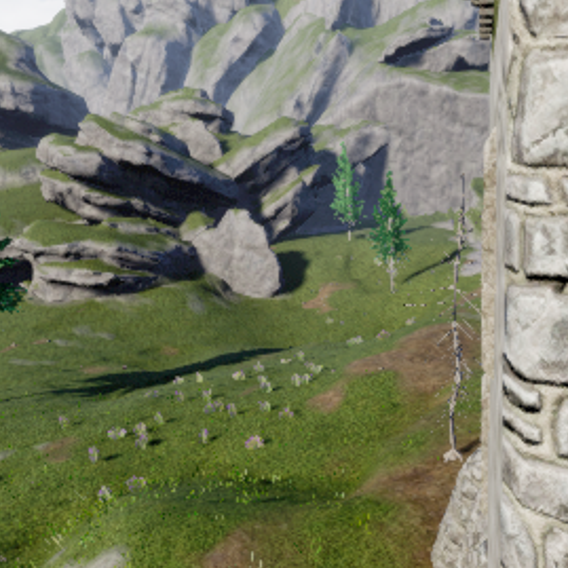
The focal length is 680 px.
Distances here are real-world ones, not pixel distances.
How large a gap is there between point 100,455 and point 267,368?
12.6 m

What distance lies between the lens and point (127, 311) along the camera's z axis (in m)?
57.2

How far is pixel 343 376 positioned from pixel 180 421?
7.48 m

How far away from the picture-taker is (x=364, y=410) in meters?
27.4

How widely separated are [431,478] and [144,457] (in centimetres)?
1218

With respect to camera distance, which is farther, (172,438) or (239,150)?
(239,150)

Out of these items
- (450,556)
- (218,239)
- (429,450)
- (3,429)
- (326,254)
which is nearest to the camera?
(450,556)

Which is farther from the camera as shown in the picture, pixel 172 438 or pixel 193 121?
pixel 193 121

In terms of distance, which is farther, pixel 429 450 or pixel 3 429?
pixel 3 429

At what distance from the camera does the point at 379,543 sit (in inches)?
661

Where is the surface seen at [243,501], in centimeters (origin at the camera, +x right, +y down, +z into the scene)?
(-110, 638, 2001)

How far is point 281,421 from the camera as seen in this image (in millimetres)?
27737

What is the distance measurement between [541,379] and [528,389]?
107 mm

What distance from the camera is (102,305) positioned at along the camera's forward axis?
191ft

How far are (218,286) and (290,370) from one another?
30738mm

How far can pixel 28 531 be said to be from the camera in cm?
2318

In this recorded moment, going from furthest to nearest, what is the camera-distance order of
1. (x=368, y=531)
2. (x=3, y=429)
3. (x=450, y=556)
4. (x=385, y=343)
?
(x=385, y=343) > (x=3, y=429) > (x=368, y=531) > (x=450, y=556)

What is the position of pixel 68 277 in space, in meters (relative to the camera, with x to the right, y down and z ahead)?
(-17.98, -0.53, 58.57)

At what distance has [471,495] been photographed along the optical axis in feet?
45.3

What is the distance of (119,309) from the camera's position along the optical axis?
57.5m

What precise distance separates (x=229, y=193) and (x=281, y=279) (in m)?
12.1

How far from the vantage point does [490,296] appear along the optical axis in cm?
672

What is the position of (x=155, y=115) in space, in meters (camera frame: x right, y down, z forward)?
(-14.93, -19.98, 81.04)
